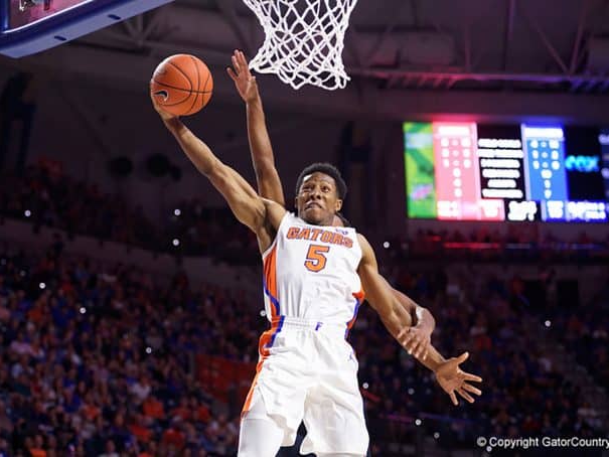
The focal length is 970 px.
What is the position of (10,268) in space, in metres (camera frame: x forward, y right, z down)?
(13.92, -4.21, 0.57)

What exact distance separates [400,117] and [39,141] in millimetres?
7217

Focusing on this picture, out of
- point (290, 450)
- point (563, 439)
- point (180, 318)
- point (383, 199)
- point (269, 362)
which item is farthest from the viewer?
point (383, 199)

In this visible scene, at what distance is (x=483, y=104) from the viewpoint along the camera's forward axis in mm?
18923

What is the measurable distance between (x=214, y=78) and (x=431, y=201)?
15.3 feet

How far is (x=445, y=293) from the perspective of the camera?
706 inches

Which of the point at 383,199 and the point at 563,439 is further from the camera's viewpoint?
the point at 383,199

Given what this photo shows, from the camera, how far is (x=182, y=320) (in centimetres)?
1517

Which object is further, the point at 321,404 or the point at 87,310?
the point at 87,310

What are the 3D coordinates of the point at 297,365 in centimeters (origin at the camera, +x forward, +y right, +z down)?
(427, -3, 61)

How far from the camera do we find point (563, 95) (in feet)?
63.2

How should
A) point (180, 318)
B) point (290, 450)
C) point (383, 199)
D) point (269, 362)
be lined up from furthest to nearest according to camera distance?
1. point (383, 199)
2. point (180, 318)
3. point (290, 450)
4. point (269, 362)

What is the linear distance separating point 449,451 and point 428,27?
8.76 metres

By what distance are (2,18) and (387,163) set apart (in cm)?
1496

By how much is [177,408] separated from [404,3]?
341 inches

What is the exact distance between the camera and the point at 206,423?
1234cm

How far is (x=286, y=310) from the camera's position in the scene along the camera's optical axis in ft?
14.5

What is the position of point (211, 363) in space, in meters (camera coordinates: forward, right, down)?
(14.26, -1.36, 1.99)

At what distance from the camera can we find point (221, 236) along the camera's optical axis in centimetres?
1926

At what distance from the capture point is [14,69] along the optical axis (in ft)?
57.2

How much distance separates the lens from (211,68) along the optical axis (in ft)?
58.3

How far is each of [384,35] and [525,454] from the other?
26.0 feet

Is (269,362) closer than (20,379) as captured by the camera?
Yes
